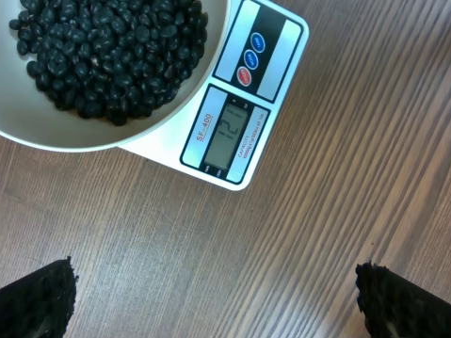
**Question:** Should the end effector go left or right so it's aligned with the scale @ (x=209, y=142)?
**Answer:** left

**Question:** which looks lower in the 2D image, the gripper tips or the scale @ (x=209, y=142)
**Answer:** the gripper tips

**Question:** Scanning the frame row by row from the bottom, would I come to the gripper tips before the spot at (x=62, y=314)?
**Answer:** no

